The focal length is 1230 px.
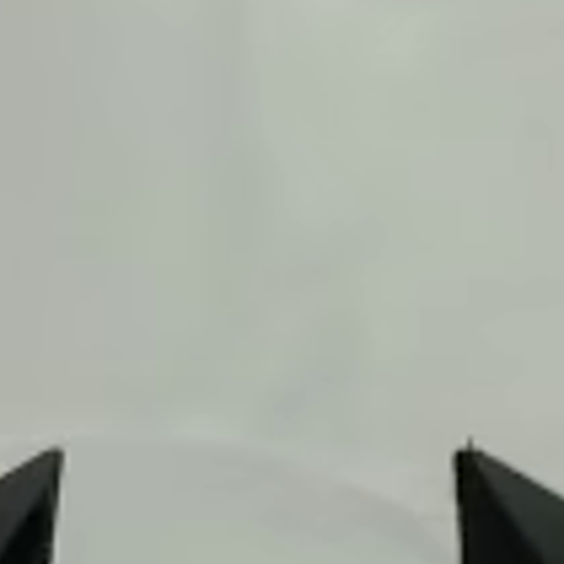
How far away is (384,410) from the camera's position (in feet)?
1.04

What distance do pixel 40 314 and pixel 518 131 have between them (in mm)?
151

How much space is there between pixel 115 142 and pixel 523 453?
130 mm

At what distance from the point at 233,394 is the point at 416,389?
5.3cm

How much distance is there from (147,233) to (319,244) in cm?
4.9

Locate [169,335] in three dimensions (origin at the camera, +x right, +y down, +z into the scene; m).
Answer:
(-0.031, 0.015, 0.336)

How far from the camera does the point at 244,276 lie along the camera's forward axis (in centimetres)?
31.8

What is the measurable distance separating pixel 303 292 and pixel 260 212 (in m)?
0.02

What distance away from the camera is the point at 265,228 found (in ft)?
1.01

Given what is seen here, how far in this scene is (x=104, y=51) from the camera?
30.8cm

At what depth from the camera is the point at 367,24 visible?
0.904 feet

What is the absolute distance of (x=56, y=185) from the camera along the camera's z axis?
1.085ft

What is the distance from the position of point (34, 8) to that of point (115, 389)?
109 millimetres

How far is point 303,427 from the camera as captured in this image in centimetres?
33.0

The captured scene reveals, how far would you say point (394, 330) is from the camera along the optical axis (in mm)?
306

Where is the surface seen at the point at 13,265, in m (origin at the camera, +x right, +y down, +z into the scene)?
(-0.076, -0.005, 0.348)

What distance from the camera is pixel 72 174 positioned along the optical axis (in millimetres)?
327

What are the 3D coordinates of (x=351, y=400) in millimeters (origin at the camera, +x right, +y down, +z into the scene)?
(18, 31, 320)
